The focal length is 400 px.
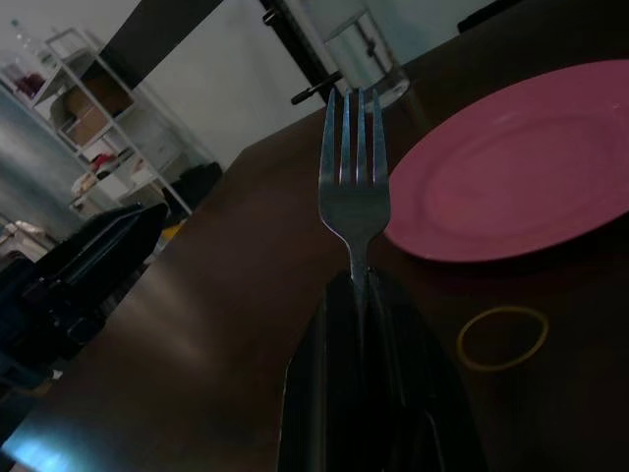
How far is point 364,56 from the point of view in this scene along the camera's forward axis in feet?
1.675

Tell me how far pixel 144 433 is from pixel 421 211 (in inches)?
11.92

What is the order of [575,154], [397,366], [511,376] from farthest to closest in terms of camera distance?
[575,154] > [511,376] > [397,366]

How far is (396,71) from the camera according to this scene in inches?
21.10

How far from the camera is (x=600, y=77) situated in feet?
0.938

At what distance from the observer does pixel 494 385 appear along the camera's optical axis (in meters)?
0.192

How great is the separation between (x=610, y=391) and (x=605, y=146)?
15.9cm

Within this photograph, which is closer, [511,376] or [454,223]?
[511,376]

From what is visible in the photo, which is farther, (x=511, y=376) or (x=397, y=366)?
(x=511, y=376)

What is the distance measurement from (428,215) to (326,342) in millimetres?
244

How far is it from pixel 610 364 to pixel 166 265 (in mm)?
617

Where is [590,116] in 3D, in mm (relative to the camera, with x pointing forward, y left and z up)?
(278, -191, 81)

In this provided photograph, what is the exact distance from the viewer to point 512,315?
211 millimetres

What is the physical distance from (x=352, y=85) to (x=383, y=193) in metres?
0.460

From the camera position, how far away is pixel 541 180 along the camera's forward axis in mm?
263

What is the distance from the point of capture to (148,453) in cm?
32.6

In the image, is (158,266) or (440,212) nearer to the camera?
(440,212)

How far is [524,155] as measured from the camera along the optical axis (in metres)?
0.291

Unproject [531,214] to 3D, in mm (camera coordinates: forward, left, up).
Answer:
(245, -133, 11)

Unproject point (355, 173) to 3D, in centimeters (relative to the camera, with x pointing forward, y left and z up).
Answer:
(13.3, -1.3, 2.0)

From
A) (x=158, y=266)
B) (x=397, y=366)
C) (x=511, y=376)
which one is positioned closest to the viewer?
(x=397, y=366)

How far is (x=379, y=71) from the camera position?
524 mm

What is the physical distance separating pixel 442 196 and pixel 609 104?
0.123 metres
